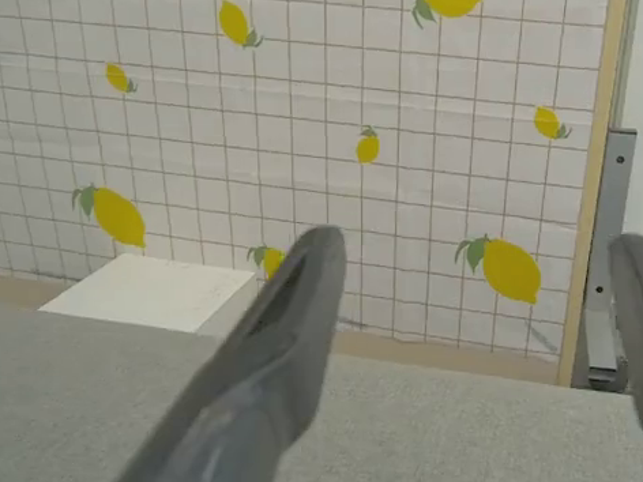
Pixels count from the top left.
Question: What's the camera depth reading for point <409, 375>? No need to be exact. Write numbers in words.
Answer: forty-four centimetres

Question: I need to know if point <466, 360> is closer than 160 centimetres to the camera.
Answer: yes

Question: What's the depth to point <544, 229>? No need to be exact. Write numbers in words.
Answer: eighty-six centimetres

